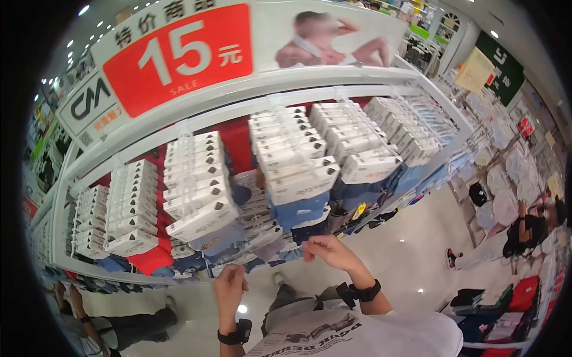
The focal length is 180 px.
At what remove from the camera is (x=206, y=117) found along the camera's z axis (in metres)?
0.30

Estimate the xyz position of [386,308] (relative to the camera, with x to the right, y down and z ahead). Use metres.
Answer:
(0.201, 0.287, 0.324)

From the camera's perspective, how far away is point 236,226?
341 millimetres

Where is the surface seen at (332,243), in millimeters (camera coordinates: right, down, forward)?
(67, 123, 371)

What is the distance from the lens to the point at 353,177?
13.41 inches

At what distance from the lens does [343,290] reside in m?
0.37

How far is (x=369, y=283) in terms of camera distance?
34.2 centimetres

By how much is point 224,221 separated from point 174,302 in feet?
5.07

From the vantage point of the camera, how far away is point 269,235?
1.627 feet

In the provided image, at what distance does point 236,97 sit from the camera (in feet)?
1.10

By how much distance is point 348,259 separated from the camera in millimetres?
352

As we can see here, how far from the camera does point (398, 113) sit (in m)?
0.42

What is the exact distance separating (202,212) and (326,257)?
251 millimetres

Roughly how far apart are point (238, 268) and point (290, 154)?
0.940 ft

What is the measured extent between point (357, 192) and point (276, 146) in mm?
195

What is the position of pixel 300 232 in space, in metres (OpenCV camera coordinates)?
(-0.002, 0.152, 0.589)
